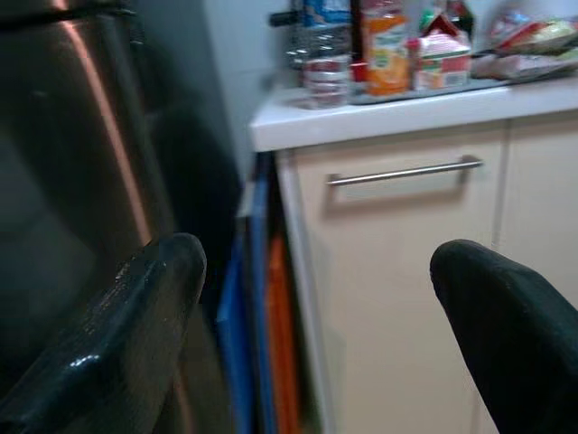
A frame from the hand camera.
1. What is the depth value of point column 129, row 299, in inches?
2.6 in
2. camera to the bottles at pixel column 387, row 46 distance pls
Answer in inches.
19.0 in
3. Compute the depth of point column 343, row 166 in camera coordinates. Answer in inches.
19.9 in
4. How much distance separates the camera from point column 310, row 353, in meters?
0.670 m
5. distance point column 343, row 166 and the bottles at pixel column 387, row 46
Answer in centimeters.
16.7 cm
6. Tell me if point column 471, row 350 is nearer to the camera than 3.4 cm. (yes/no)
No
